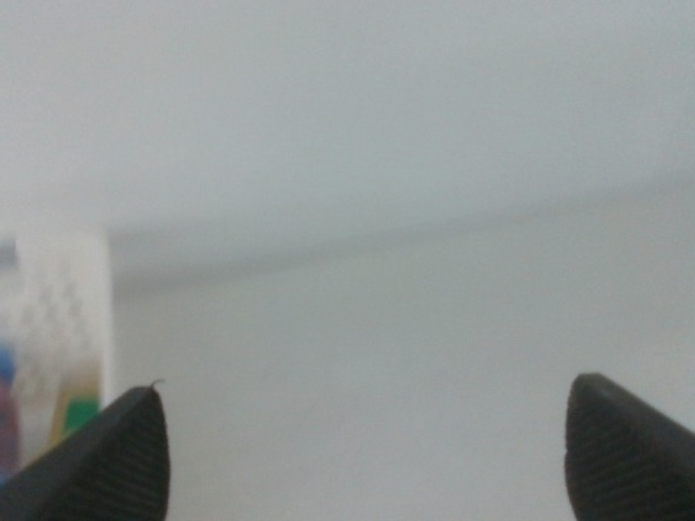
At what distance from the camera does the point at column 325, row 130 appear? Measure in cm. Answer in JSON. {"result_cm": 52.9}
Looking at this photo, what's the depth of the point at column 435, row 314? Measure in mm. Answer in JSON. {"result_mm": 576}
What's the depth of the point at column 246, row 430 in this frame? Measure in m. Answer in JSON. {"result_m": 0.491}
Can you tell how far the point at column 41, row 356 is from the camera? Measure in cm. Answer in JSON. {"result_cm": 47.5}
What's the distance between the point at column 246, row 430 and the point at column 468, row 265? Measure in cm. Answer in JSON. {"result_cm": 26.1}
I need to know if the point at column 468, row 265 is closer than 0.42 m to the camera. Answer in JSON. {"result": false}
